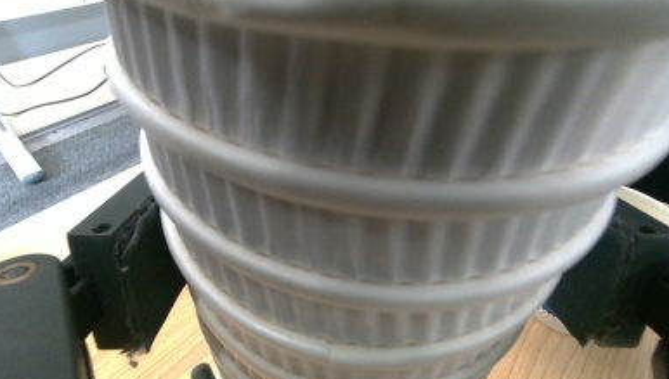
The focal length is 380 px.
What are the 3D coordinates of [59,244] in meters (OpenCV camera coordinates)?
(-0.231, 0.047, 0.311)

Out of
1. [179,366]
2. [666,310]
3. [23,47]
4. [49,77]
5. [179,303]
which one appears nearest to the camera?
[666,310]

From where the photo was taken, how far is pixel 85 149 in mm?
1411

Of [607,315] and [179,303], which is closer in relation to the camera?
[607,315]

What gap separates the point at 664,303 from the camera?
6.4 centimetres

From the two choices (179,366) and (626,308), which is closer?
(626,308)

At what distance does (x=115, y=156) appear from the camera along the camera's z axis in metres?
1.384

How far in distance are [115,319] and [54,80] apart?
221.5 centimetres

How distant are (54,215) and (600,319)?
0.402 m

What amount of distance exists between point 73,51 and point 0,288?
245.4cm

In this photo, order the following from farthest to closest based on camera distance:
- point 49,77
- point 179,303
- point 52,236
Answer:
point 49,77 → point 52,236 → point 179,303

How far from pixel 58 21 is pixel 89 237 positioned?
1773 millimetres

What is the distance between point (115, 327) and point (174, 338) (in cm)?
21.4

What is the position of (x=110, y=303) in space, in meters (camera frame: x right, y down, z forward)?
(-0.042, 0.021, 0.070)

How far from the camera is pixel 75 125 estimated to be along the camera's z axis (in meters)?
1.520

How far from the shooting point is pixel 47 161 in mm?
1344

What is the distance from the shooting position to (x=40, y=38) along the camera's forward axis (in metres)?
1.372

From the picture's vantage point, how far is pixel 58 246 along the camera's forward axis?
1.015ft

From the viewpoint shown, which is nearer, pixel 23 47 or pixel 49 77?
pixel 23 47

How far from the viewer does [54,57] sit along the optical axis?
1911 mm

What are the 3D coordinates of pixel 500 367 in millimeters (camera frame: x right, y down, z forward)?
(112, 121, 256)

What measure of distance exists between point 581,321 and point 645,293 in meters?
0.013

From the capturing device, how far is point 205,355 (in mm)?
251
